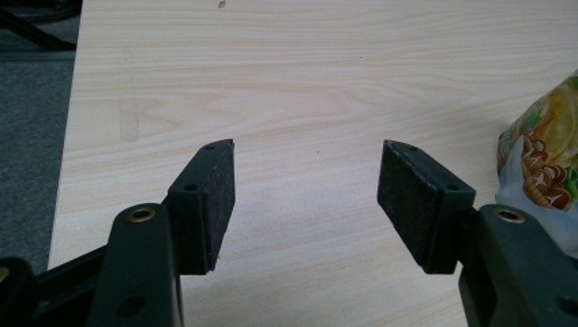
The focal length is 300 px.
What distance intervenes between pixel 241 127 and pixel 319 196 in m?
0.066

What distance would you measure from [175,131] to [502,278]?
0.546 ft

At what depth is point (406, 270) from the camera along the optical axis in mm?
148

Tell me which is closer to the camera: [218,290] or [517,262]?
[517,262]

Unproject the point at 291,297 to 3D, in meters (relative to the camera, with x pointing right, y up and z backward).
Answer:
(0.001, -0.060, -0.131)

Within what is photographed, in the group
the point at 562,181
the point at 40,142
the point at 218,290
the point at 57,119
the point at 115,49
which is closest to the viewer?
the point at 218,290

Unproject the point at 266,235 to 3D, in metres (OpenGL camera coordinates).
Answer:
(-0.011, -0.035, -0.147)

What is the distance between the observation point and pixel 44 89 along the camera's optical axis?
106.7 centimetres

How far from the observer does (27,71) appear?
43.44 inches

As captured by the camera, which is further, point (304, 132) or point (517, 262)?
point (304, 132)

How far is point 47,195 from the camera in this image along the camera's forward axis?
2.756 ft

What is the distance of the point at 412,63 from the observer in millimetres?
267

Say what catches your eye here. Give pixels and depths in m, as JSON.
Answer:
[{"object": "pouch", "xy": [541, 153], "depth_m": 0.168}]

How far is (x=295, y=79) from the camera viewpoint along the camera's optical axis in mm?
224

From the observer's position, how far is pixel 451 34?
12.44 inches

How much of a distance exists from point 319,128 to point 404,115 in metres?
0.071

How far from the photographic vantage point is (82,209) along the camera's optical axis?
140mm

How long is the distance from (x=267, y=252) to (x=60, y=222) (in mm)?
96
